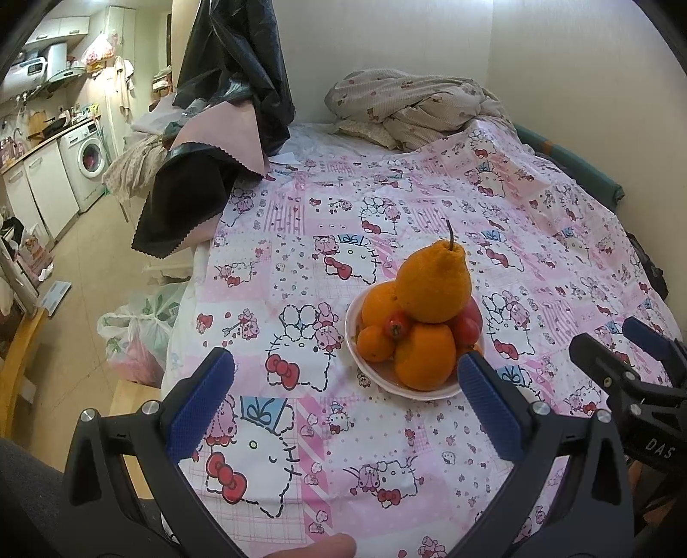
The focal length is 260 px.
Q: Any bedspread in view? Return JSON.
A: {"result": true}
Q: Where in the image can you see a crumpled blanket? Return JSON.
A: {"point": [408, 107]}
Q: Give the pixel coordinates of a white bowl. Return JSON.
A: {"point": [382, 377]}
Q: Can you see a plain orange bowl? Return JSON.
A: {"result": false}
